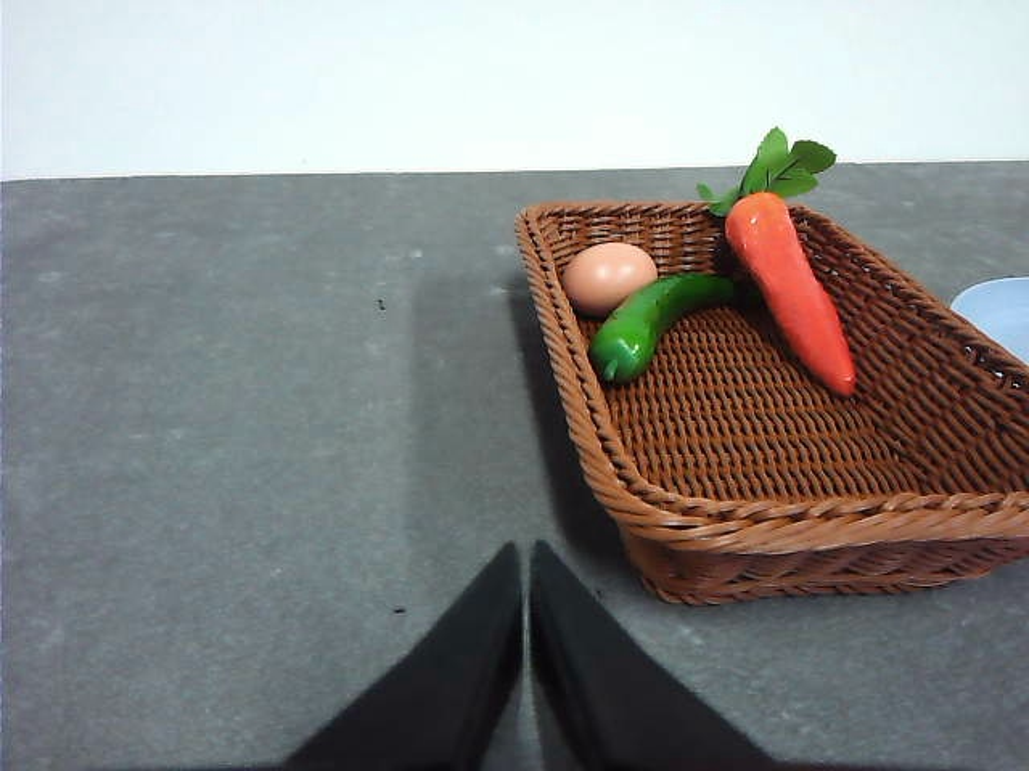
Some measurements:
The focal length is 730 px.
the green pepper at 651,318 observed depth (inches): 15.1
object width the carrot at 791,285 (inches): 1.2
